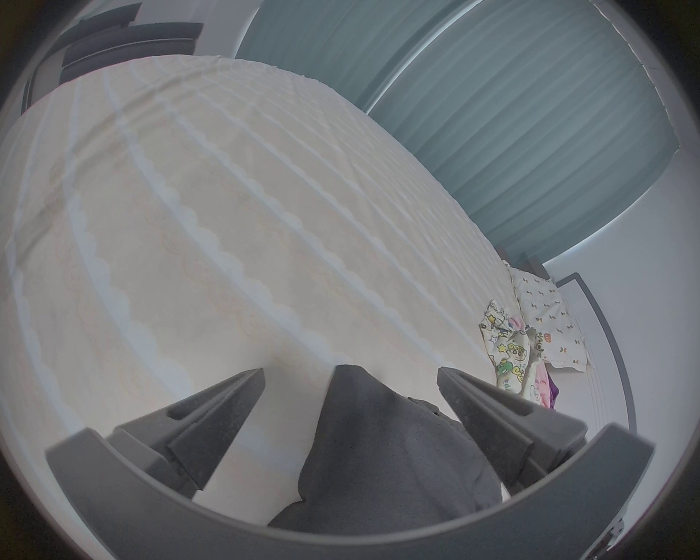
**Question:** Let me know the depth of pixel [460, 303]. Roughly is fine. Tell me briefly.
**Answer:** The camera depth at pixel [460, 303] is 32 centimetres.

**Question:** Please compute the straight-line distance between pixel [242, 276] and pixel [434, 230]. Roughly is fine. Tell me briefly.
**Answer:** From pixel [242, 276] to pixel [434, 230] it is 41 centimetres.

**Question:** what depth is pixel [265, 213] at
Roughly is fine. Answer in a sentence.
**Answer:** From the viewpoint of this photo, pixel [265, 213] is 16 centimetres away.

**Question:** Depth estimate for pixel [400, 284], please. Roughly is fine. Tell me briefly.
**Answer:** The camera depth at pixel [400, 284] is 23 centimetres.

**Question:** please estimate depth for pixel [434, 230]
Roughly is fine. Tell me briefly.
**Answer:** Measured from the camera, pixel [434, 230] is 41 centimetres away.

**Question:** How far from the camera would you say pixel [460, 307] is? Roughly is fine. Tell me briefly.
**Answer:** The distance from the camera to pixel [460, 307] is 31 centimetres.

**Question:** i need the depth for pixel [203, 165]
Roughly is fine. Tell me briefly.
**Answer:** Pixel [203, 165] appears at a camera distance of 14 centimetres.

